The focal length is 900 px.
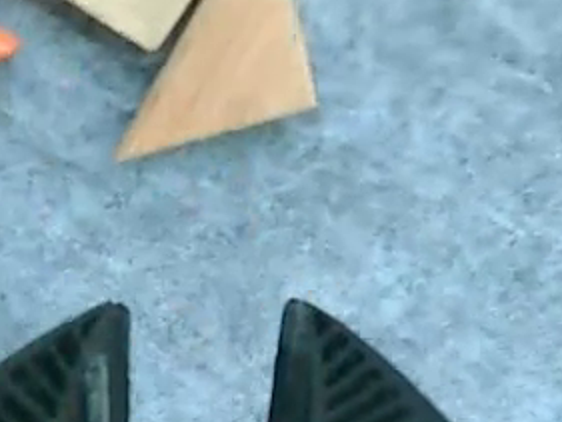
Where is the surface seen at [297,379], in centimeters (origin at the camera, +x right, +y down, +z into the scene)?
(0.2, 2.2, 11.8)

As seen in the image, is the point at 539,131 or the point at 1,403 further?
the point at 539,131

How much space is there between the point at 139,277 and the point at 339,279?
0.121 ft

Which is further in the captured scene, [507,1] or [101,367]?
[507,1]

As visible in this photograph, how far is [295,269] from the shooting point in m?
0.168

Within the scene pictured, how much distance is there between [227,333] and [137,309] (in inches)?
0.70

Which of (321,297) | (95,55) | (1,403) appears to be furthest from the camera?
(321,297)

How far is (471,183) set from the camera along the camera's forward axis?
163 mm

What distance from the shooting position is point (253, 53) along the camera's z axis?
0.475 ft

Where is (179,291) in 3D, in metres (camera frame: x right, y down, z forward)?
(-0.019, 0.015, 0.168)

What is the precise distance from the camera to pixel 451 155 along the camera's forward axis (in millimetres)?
161

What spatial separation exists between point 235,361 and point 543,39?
0.263 feet

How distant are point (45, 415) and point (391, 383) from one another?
41 millimetres

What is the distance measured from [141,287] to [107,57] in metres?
0.044

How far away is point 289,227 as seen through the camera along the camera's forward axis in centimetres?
16.5

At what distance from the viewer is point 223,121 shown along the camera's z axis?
14.9 cm

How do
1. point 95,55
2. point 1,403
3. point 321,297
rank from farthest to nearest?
point 321,297 > point 95,55 > point 1,403

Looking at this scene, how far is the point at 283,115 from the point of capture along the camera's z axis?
14.9 centimetres

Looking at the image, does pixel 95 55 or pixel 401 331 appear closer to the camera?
pixel 95 55

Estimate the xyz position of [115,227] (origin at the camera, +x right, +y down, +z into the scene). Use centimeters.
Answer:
(-3.0, 0.3, 16.2)

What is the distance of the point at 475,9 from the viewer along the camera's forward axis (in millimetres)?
151

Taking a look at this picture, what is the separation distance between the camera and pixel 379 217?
165mm

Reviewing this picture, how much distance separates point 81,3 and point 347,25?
4.4 centimetres
